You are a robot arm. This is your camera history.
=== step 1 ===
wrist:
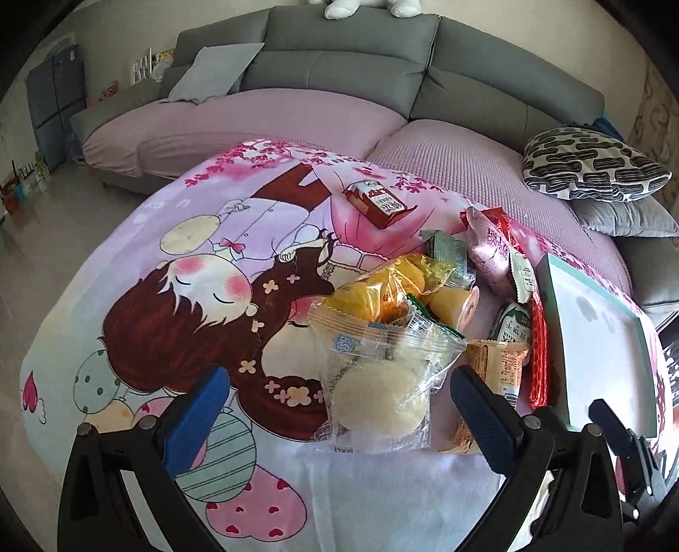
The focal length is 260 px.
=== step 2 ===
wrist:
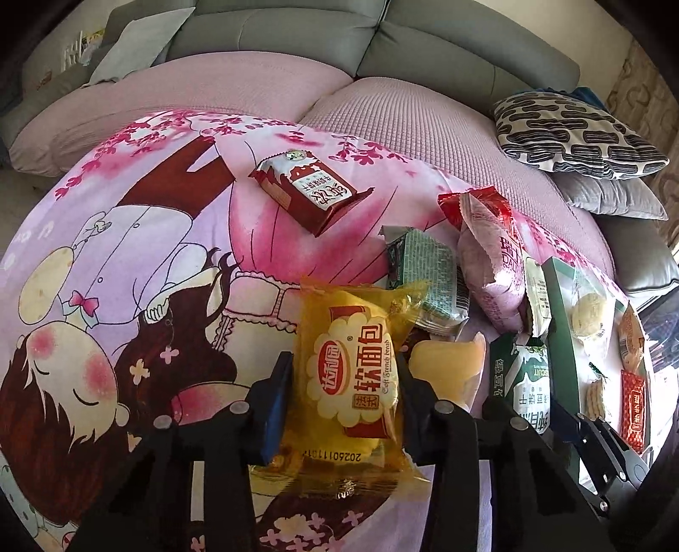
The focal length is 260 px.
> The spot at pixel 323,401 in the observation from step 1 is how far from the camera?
About 6.9 inches.
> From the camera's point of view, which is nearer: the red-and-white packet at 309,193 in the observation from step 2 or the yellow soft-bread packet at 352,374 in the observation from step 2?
The yellow soft-bread packet sits closer.
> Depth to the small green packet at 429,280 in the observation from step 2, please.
About 5.7 inches from the camera.
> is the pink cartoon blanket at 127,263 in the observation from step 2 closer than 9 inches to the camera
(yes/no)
yes
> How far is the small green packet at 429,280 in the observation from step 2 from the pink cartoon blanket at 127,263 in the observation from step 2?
Approximately 7.3 inches.
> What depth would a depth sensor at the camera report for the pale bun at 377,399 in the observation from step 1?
Approximately 5.0 inches.
